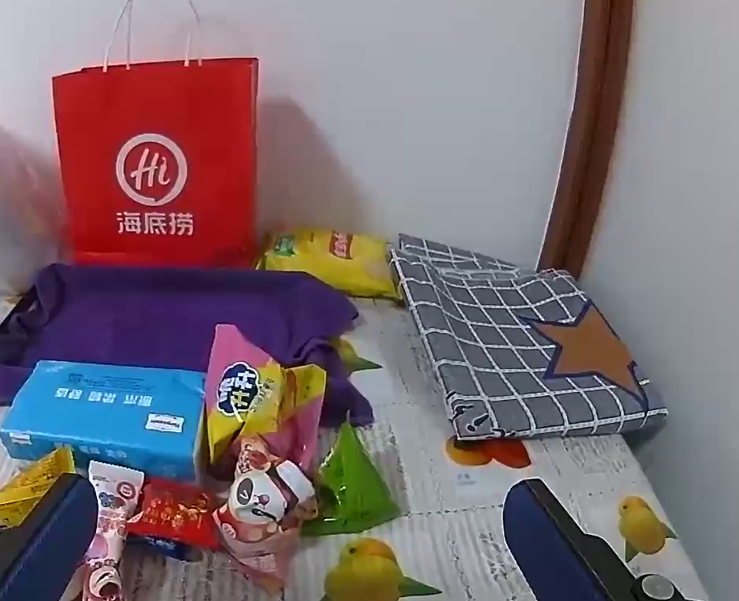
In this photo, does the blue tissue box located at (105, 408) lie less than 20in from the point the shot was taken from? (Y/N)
Y

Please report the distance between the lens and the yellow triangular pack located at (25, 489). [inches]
The distance between the lens and the yellow triangular pack located at (25, 489) is 9.4in.

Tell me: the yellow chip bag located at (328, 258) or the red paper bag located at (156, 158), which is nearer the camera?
Of the two, the yellow chip bag located at (328, 258) and the red paper bag located at (156, 158), the one nearest the camera is the red paper bag.

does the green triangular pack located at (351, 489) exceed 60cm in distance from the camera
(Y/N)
N

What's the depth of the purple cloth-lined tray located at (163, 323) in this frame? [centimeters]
In camera coordinates, the purple cloth-lined tray located at (163, 323) has a depth of 49.1cm.

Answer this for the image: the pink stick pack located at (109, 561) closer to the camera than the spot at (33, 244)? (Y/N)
Y

